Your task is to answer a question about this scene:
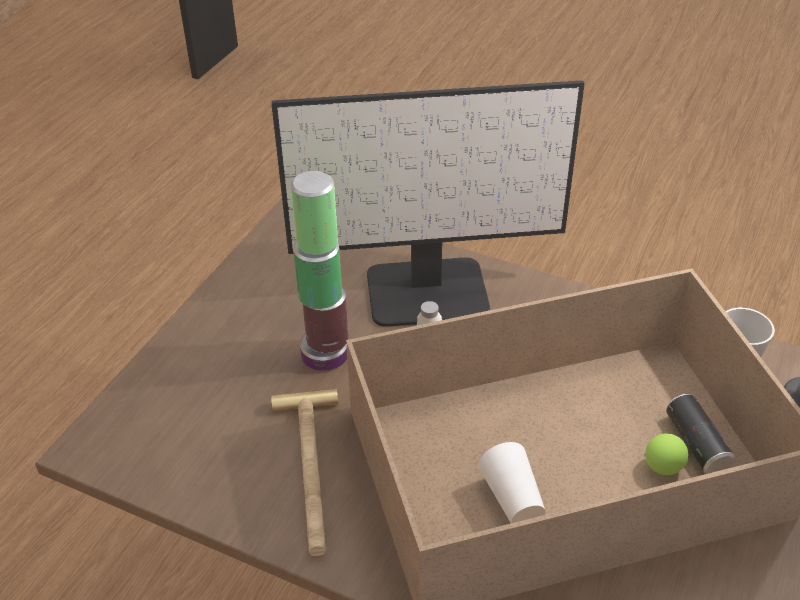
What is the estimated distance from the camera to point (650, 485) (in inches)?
61.40

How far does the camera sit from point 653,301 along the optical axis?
1.70 meters

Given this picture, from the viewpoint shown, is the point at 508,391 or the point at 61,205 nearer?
the point at 508,391

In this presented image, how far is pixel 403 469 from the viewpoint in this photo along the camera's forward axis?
5.208ft

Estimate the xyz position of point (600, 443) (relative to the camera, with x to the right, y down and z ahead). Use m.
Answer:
(0.326, 0.233, 1.622)

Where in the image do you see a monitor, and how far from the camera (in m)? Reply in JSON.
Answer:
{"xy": [434, 179], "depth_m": 1.715}

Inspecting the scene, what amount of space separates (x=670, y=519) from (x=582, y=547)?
133mm

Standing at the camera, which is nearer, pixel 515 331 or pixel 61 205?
pixel 515 331

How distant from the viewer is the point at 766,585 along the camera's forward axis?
143.2 cm

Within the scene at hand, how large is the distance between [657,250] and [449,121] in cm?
171.5

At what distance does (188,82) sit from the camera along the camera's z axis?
3.97m

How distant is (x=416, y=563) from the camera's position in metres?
1.33

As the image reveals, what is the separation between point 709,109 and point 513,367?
2.44 meters

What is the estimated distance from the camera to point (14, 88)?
395.4 cm

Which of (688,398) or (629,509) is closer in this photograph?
(629,509)

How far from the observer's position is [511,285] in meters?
1.91

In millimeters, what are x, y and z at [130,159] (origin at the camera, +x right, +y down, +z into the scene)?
(-967, -504, 3584)

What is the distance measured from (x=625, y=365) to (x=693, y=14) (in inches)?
120.67
